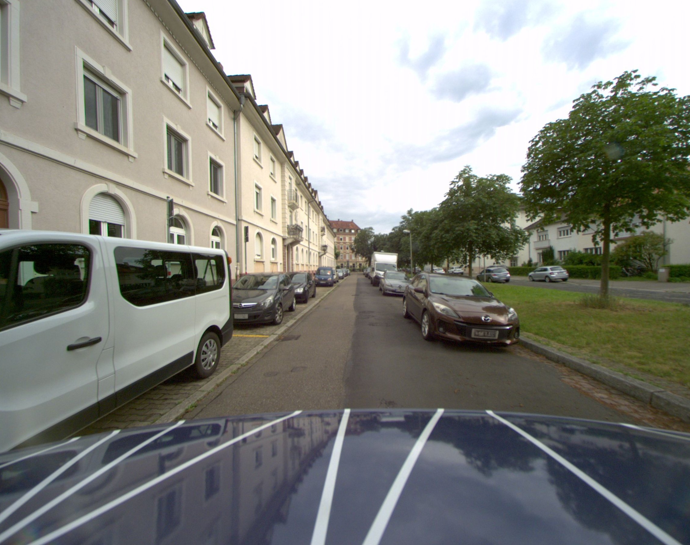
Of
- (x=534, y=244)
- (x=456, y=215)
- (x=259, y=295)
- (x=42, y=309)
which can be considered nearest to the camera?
(x=42, y=309)

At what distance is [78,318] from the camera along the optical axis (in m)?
2.28

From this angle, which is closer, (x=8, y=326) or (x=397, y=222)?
(x=8, y=326)

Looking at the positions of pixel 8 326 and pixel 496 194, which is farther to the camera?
pixel 496 194

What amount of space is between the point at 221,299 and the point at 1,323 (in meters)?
2.68

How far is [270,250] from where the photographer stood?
19.2 m

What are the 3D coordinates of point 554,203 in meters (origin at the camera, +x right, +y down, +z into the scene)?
(7.69, -2.53, 10.04)

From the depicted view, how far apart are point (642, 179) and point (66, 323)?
39.1ft

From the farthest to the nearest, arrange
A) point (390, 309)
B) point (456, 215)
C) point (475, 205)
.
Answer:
point (456, 215) > point (475, 205) > point (390, 309)

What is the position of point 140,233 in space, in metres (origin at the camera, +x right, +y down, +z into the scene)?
(-6.04, -1.17, 8.24)

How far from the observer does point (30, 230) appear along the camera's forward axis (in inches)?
217

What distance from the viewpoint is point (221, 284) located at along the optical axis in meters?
4.56

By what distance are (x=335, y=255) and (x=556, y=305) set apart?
2786 inches

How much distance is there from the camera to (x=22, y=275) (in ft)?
6.64

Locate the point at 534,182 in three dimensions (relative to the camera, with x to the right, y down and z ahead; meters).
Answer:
(5.69, -2.71, 8.21)

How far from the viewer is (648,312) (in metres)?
6.69

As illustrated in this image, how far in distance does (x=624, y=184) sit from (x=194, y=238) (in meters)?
14.3

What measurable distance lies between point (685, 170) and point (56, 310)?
13968 mm

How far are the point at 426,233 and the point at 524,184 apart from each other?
35.6 ft

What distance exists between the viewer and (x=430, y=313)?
17.6ft

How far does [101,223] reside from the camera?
716cm

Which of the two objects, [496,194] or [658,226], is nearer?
[496,194]

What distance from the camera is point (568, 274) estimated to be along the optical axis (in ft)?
81.6
